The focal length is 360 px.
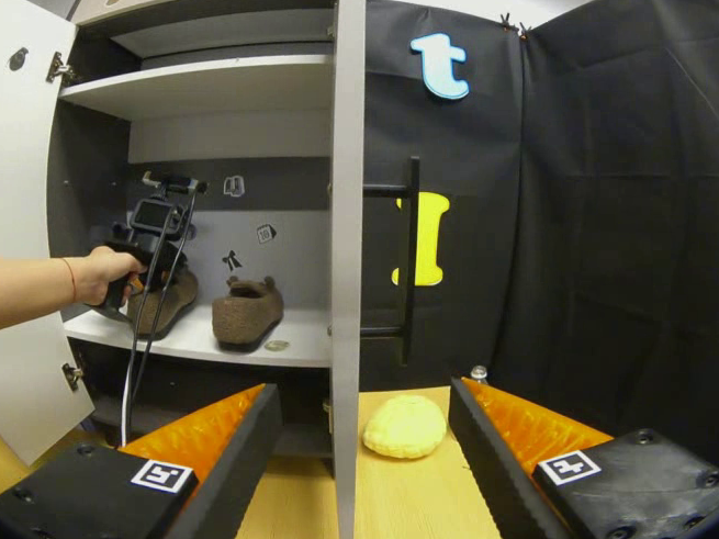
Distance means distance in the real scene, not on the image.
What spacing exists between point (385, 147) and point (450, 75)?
1.186 ft

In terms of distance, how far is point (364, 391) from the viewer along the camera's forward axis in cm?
114.6

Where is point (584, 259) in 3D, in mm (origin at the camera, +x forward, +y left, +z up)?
(814, -609, 13)

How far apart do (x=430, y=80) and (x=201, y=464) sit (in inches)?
45.03

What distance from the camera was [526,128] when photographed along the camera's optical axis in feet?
3.211

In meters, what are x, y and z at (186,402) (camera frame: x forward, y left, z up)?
(0.608, 0.347, -0.316)

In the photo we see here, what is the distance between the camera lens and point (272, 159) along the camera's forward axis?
2.198 feet

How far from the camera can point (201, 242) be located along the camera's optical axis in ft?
2.287

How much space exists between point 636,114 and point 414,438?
0.994m

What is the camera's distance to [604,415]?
70.2 centimetres

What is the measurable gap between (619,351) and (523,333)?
392 mm

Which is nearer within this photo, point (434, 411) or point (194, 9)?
point (194, 9)

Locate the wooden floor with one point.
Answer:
(409, 520)

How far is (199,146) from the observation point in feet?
2.120

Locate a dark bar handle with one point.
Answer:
[407, 257]

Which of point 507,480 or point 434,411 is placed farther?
point 434,411

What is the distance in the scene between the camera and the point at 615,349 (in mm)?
702

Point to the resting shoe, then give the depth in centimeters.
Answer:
[247, 312], 47.4 centimeters

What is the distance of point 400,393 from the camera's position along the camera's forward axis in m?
0.997

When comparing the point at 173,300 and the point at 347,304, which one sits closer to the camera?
the point at 347,304
